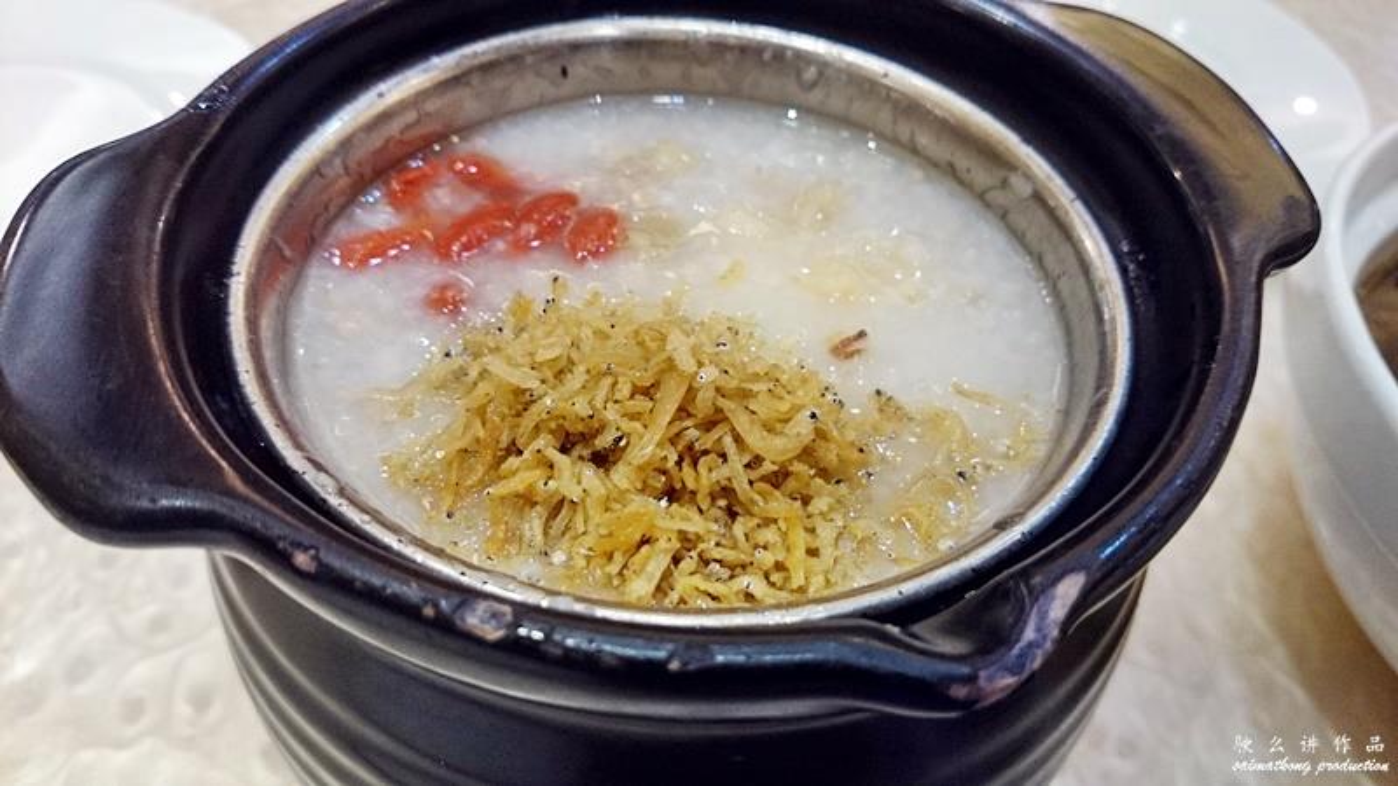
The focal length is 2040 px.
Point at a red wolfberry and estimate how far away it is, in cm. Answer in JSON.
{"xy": [378, 247], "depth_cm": 34.4}
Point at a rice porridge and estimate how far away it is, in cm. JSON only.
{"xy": [675, 275], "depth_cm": 34.6}
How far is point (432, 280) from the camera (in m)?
0.341
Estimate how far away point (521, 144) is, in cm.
36.9
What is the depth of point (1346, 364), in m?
0.338
